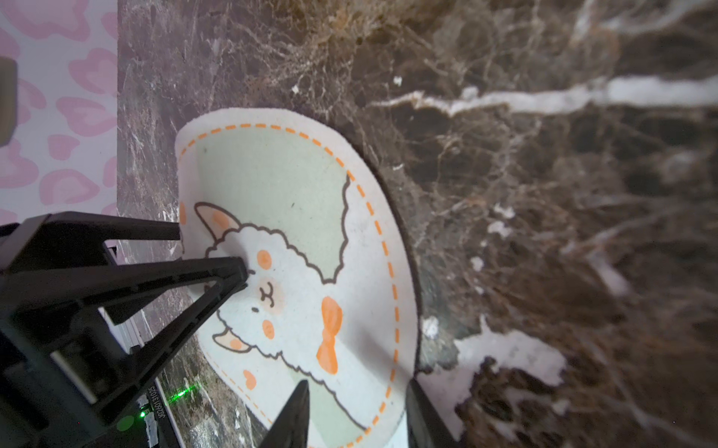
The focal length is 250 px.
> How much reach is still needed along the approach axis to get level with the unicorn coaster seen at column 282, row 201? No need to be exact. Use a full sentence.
Along the tool axis, the unicorn coaster seen at column 282, row 201 sits beyond the tool tip by 6 cm.
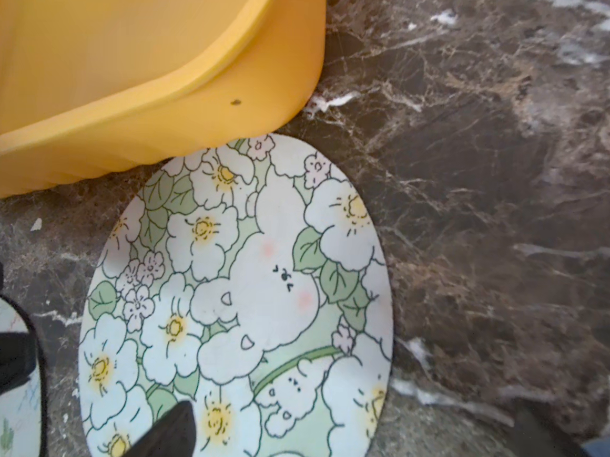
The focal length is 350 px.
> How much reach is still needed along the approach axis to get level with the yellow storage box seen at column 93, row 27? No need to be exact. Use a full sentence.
Along the tool axis, the yellow storage box seen at column 93, row 27 sits beyond the tool tip by 23 cm.
